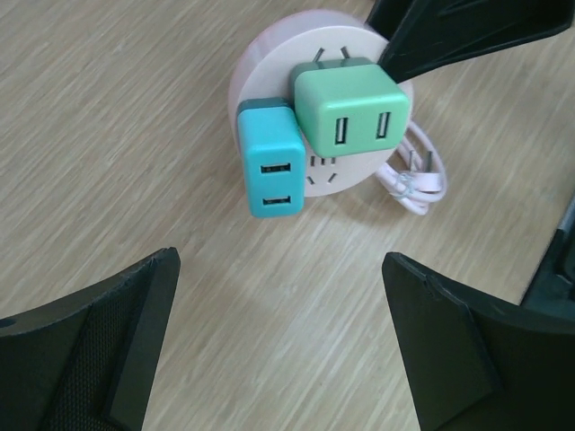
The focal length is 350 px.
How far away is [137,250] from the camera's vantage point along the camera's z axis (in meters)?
0.282

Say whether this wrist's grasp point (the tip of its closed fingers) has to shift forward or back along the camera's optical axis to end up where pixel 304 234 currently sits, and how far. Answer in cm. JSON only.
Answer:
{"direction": "forward", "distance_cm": 15.9}

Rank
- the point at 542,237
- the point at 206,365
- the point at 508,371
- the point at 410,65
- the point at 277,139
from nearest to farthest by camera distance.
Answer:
the point at 508,371 < the point at 277,139 < the point at 410,65 < the point at 206,365 < the point at 542,237

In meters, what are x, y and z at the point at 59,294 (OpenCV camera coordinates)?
(-0.175, 0.059, 0.268)

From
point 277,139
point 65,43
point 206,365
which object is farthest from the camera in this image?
point 65,43

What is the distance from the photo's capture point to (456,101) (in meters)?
0.359

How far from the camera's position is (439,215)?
0.334 m

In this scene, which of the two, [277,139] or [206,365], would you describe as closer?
[277,139]

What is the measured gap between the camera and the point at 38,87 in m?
0.290

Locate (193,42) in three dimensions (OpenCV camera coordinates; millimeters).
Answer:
(-87, -160, 320)

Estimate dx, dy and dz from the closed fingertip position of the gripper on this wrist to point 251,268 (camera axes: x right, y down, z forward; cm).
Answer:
(-2.8, 2.4, 14.6)

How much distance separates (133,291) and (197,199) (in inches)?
7.75

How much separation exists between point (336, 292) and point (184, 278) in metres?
0.128

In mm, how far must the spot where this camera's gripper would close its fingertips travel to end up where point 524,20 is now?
149

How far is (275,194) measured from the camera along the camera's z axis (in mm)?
154

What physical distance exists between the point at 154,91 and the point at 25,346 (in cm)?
28.7

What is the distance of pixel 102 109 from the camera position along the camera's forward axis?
29.6cm

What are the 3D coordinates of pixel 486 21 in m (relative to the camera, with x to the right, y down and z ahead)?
(0.087, -0.086, 0.153)

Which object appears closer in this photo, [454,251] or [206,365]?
[206,365]

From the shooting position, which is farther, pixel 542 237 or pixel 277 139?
pixel 542 237

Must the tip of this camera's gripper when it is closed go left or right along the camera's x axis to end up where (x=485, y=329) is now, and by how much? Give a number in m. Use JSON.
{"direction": "right", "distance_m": 0.046}

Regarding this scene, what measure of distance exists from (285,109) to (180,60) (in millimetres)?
206

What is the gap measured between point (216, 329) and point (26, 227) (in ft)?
0.549

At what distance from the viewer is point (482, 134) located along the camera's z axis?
0.358 m

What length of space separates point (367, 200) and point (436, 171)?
70 millimetres

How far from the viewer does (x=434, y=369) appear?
101 millimetres

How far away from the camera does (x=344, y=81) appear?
145mm
